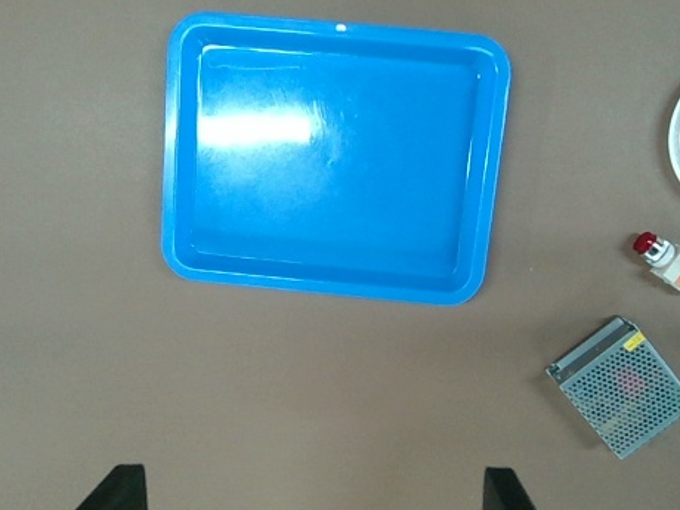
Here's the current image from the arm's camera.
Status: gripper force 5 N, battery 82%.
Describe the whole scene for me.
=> A shiny blue rectangular tray lies on a plain brown surface. To its right are a metal box with a perforated face and a yellow label, a small white item with a red cap, and the edge of something white. Two dark gripper fingers show at the bottom of the photo.
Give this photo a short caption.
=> Blue tray and metal box on a brown surface
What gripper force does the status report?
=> The status reports a gripper force of 5 N.
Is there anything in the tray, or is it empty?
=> It's empty
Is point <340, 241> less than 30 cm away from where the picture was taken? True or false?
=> False
